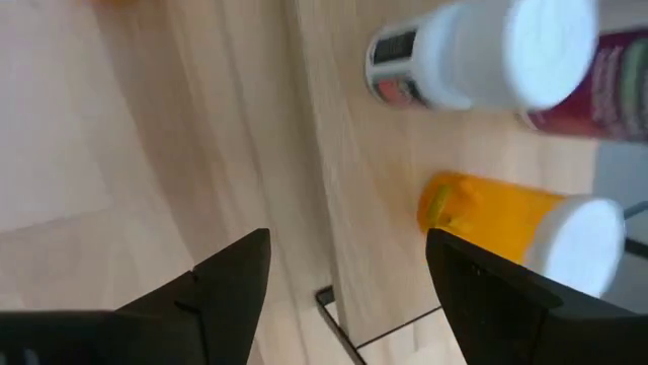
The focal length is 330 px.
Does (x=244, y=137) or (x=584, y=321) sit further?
(x=244, y=137)

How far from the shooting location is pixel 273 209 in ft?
0.607

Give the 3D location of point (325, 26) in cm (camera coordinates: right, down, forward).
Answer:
(0.2, -6.4, 13.3)

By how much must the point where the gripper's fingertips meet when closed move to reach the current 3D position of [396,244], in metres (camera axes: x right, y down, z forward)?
(0.029, 0.013, 0.064)

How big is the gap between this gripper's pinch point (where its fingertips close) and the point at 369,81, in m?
0.064

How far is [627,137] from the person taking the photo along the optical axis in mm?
136

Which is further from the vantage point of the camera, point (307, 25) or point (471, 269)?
point (307, 25)

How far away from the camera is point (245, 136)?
0.558 feet

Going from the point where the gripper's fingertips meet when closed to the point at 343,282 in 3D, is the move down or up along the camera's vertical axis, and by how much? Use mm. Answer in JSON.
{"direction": "down", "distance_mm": 31}

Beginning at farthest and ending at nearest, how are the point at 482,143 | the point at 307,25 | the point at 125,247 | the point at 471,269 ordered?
the point at 482,143, the point at 125,247, the point at 307,25, the point at 471,269

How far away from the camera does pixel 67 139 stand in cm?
13.9

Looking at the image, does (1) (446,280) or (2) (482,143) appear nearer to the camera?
(1) (446,280)

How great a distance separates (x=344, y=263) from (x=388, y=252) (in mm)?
25

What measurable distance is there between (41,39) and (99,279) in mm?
106

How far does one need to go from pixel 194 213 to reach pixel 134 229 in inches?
1.12

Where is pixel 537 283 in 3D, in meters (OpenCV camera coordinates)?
(0.045, 0.020, 0.067)

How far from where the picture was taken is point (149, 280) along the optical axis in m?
0.165

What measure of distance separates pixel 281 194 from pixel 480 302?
0.125m

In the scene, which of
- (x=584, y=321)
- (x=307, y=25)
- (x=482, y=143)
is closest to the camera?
(x=584, y=321)

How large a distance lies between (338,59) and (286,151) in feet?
0.201

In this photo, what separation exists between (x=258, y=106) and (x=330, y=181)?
5.7cm

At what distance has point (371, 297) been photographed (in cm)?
17.5

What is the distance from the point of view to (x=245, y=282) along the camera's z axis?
81 mm

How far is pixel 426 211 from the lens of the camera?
0.168 m

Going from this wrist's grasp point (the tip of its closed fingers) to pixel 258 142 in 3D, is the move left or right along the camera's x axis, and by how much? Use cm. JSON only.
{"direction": "left", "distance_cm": 4.3}

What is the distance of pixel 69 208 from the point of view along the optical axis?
145 millimetres

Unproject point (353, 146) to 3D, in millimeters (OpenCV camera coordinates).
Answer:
(15, -17, 151)
